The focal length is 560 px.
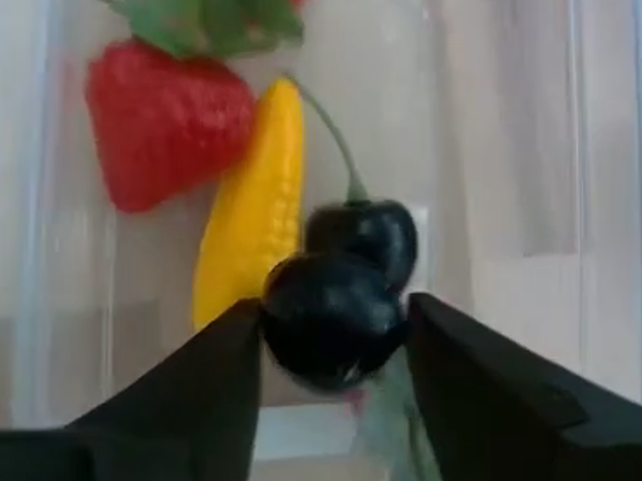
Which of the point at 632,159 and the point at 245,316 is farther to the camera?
the point at 632,159

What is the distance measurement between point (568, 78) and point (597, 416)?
0.148 m

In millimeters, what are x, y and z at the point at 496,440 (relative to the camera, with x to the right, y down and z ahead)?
(22, 25, 73)

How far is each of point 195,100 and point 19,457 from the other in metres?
0.083

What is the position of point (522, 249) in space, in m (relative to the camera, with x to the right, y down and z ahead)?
(0.059, 0.002, 0.171)

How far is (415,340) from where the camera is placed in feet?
0.330

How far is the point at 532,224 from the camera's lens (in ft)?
0.569

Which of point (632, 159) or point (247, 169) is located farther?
point (632, 159)

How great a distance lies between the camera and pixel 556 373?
0.245 feet

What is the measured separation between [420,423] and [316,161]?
0.233 feet

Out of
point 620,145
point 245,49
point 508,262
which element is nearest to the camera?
point 245,49

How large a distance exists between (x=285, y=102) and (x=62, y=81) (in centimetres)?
4.9

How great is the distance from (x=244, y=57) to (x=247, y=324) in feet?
0.223

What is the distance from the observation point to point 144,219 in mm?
123

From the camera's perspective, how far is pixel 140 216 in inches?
4.82

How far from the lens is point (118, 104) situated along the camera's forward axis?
106 mm

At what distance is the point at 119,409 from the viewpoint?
2.45 inches

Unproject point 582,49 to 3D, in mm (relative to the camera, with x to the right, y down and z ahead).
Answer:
(85, -63, 186)

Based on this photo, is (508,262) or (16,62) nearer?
(16,62)

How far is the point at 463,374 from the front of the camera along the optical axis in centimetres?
8.2

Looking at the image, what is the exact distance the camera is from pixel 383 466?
0.483ft

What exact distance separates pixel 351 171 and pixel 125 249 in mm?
60

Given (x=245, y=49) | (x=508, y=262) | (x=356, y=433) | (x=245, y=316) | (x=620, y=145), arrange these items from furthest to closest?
1. (x=620, y=145)
2. (x=508, y=262)
3. (x=356, y=433)
4. (x=245, y=49)
5. (x=245, y=316)
